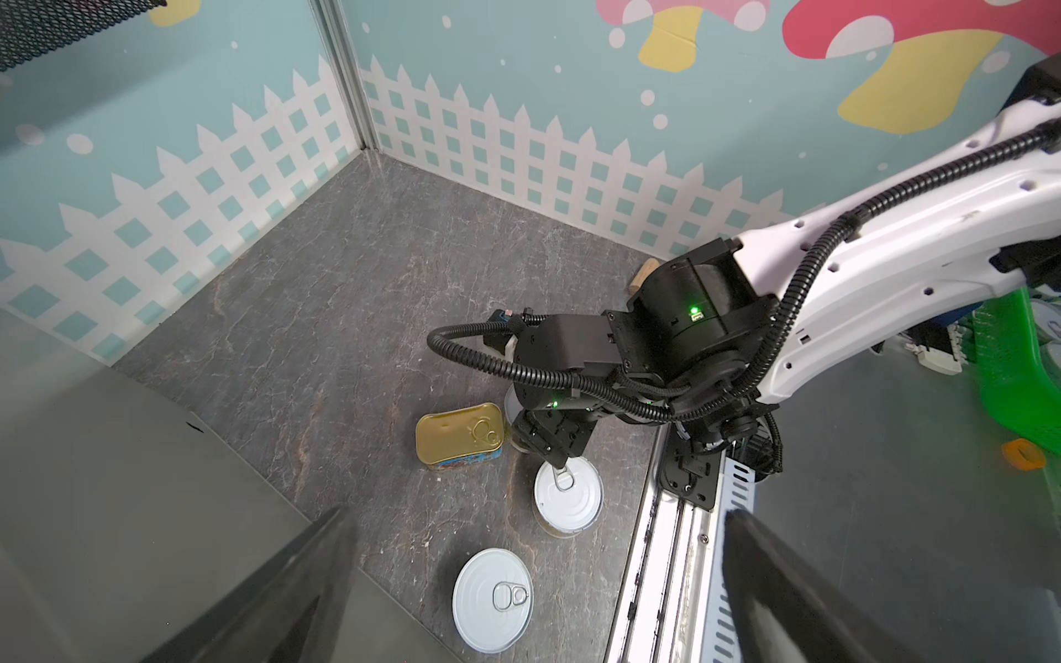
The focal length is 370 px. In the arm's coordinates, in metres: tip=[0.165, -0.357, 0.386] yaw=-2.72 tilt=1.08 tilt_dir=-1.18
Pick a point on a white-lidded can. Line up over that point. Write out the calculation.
White-lidded can: at (492, 590)
Spot straight below the gripper: (514, 583)
Error right in the image: about -0.020 m
Error up in the image: about -0.004 m
Image right, in the arm's axes = (cos(yaw), sin(yaw)) = (cos(-2.72), sin(-2.72)) = (-0.912, -0.409)
Image up, in the arm's axes = (-sin(yaw), cos(yaw)) = (0.409, -0.912)
Move = error right * image right + error up * image up = -0.020 * (-0.912, -0.409) + (-0.004) * (0.409, -0.912) = (0.017, 0.012) m
Target = tip + move = (0.165, -0.357) + (0.017, 0.012) = (0.182, -0.345) m
Distance to move = sqrt(0.017^2 + 0.012^2) = 0.021 m
Lined up to begin with (within 0.02 m)? 0.021 >= 0.02, so no
